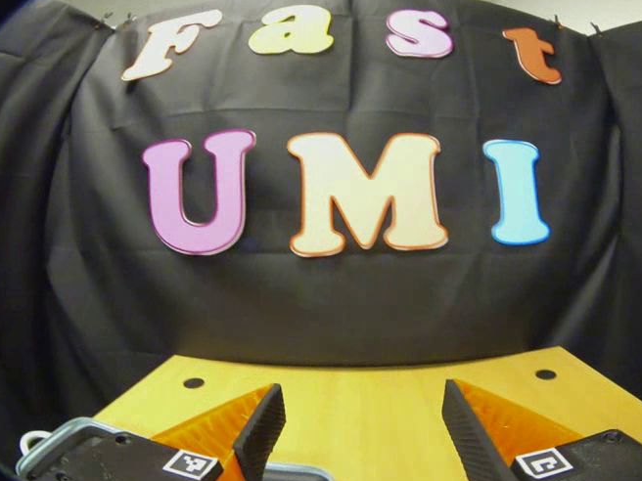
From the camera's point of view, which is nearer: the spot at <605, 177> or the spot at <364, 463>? the spot at <364, 463>
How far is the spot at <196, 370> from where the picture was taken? 69.2 centimeters
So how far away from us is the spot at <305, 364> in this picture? 71.8 centimeters
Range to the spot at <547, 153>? 60.6 centimeters
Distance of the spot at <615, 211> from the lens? 56.3 centimeters
